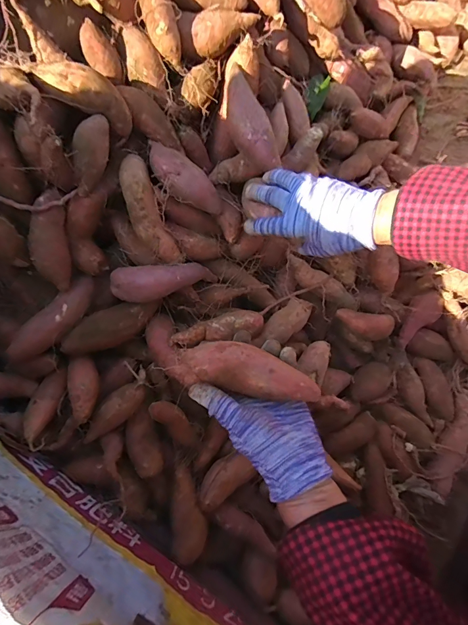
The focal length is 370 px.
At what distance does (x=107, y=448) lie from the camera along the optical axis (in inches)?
18.07

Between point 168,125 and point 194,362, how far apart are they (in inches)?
11.78

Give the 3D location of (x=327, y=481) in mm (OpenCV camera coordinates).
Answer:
(85, 154, 335)

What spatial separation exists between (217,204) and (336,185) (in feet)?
0.481

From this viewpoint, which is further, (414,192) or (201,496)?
(201,496)

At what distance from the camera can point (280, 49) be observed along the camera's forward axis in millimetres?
519

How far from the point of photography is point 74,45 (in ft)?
1.421

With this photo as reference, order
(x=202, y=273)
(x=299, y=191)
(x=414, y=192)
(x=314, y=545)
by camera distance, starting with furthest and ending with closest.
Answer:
(x=202, y=273)
(x=299, y=191)
(x=414, y=192)
(x=314, y=545)

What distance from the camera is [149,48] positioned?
431 mm

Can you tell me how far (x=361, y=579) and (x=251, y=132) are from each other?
0.455m

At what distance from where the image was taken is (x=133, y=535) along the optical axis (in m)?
0.427

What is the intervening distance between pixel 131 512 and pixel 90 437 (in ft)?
0.368

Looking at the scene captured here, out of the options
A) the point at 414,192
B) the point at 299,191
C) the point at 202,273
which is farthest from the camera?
the point at 202,273

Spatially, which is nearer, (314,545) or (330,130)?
(314,545)

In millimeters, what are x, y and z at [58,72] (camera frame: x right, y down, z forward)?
(-178, -244, 375)

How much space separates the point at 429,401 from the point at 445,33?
0.702 meters

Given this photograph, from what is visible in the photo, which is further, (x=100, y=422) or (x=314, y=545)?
(x=100, y=422)

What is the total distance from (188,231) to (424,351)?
38.5 cm

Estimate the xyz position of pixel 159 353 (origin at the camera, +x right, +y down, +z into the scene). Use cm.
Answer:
(-9.3, 5.1, 45.9)

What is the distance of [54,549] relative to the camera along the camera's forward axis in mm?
331

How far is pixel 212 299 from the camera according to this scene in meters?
0.498

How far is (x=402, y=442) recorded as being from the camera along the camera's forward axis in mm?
501

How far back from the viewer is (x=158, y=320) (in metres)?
0.480
